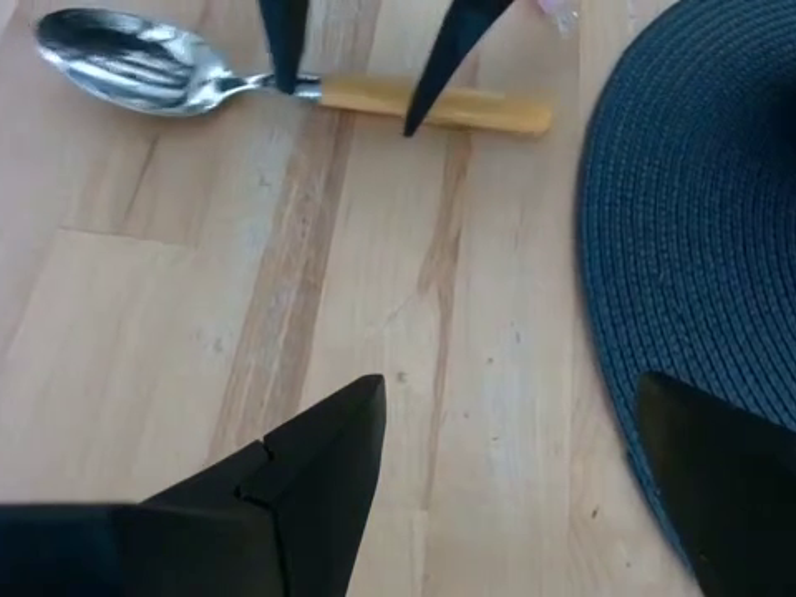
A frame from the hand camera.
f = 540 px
Which direction in the image, down or up, should the round dark placemat located at column 783, row 279 be moved toward the spoon located at column 143, row 63?
=> Up
Seen in the photo, is the spoon located at column 143, row 63 positioned left or right of the round dark placemat located at column 783, row 279?
=> Left
Is a 3 inches forward movement of the gripper going to undershoot the spoon located at column 143, row 63 with the fingertips? (yes/no)
=> Yes
Would the fingertips undershoot the round dark placemat located at column 783, row 279 if the gripper advanced 6 inches? (yes/no)
=> No
